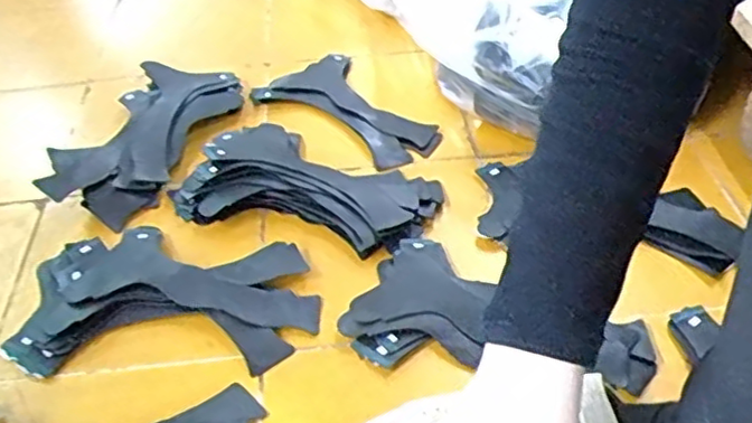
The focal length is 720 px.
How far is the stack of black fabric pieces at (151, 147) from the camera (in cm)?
71.5
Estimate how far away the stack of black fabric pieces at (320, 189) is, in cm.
64.2
